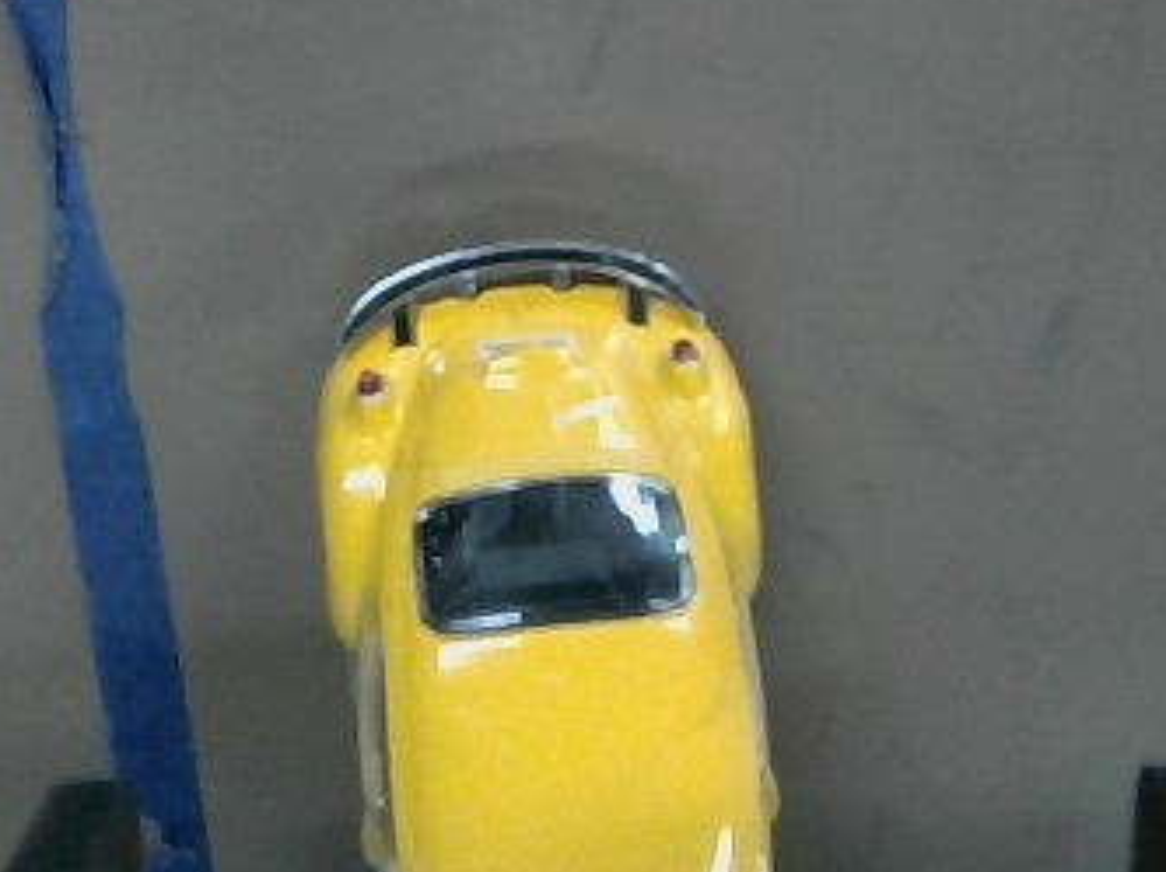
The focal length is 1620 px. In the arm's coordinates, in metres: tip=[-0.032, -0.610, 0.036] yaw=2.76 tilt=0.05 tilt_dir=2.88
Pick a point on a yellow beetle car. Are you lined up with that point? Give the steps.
Yellow beetle car: at (537, 418)
Where the gripper would land: (630, 825)
Offset right in the picture ≈ -0.008 m
Offset up in the picture ≈ 0.039 m
Picture right, in the arm's axes = (cos(yaw), sin(yaw)) = (cos(2.76), sin(2.76)) = (-0.928, 0.372)
Picture up, in the arm's axes = (-sin(yaw), cos(yaw)) = (-0.372, -0.928)
Move = offset right * picture right + offset up * picture up = -0.008 * (-0.928, 0.372) + 0.039 * (-0.372, -0.928) = (-0.007, -0.039) m
Target = tip + move = (-0.032, -0.610) + (-0.007, -0.039) = (-0.039, -0.649) m
Distance to move = sqrt((-0.007)^2 + (-0.039)^2) = 0.040 m
Lined up (within 0.02 m)? 0.040 >= 0.02, so no
